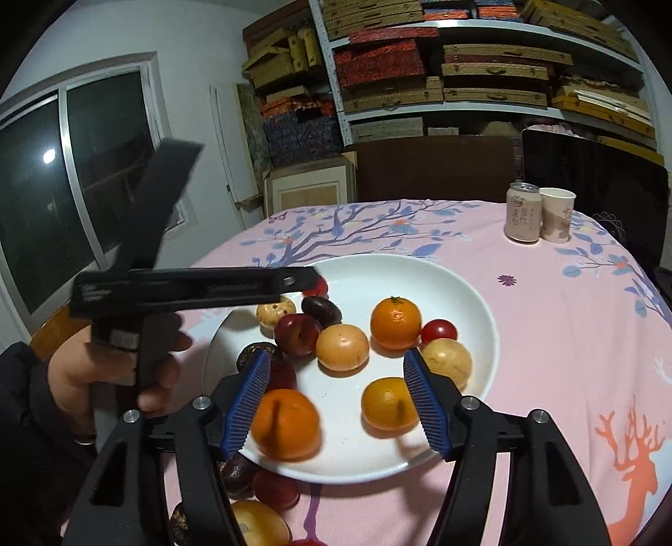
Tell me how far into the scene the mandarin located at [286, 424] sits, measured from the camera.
13.2 cm.

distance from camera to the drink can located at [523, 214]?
31.6 cm.

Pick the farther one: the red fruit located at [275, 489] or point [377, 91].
Point [377, 91].

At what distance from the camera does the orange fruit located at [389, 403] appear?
14.4 cm.

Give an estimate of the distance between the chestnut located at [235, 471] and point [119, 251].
14.7 cm.

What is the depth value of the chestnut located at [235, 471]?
12.4 cm.

